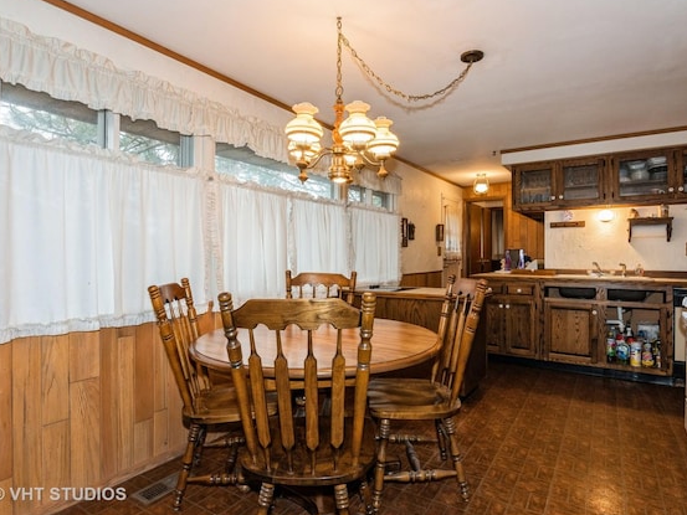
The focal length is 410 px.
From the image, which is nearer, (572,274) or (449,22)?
(449,22)

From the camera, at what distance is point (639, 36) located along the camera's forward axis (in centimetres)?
225

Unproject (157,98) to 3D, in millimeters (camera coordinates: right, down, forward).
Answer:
(-1047, -894, 2298)

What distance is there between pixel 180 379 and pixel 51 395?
0.69m

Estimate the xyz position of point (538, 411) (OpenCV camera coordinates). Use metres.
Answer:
(1.45, 1.14, 3.02)

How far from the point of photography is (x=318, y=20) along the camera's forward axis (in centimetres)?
214

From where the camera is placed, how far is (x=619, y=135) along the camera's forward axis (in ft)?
13.3

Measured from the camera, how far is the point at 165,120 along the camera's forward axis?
233 centimetres

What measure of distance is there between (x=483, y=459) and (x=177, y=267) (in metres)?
2.07

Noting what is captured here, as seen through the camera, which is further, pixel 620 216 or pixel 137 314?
pixel 620 216

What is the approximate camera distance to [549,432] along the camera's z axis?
265cm

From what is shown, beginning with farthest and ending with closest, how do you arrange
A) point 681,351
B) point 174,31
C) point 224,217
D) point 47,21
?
point 681,351, point 224,217, point 174,31, point 47,21

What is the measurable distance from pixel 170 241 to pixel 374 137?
4.31ft

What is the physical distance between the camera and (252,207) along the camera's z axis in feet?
9.38

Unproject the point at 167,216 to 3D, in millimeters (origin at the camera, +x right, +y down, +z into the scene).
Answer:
(-1001, -234, 2323)

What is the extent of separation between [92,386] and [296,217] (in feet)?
5.92

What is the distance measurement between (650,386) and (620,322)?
0.64 meters

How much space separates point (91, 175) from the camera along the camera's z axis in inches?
78.2

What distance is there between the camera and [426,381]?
2143mm

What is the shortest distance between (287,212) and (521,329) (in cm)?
273

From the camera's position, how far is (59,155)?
1.87 metres

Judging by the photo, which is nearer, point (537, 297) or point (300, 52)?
point (300, 52)

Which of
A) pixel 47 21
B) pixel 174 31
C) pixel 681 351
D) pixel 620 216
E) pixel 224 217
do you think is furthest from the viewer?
pixel 620 216
